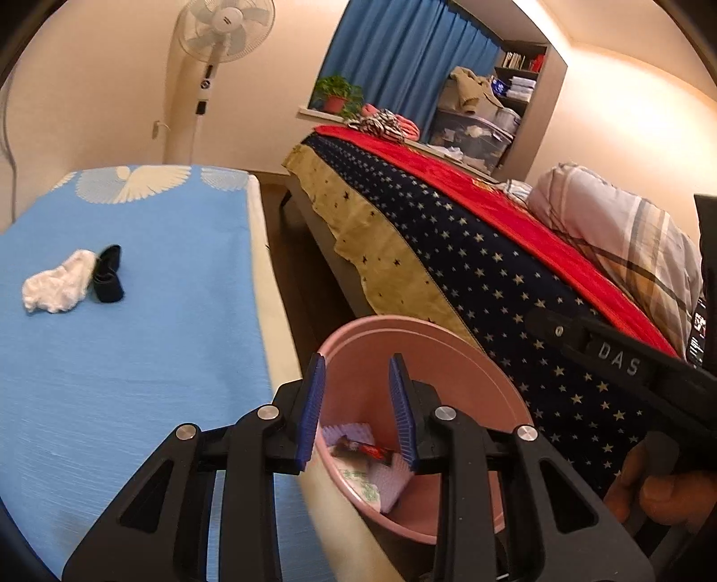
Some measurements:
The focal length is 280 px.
the blue worktop at x=134, y=381 depth (centimeters):
13.6
the spot at pixel x=267, y=267 depth (centimeters):
28.1
the spot at pixel x=424, y=102 depth (centimeters):
204.2
the spot at pixel x=460, y=323 depth (centimeters):
35.4
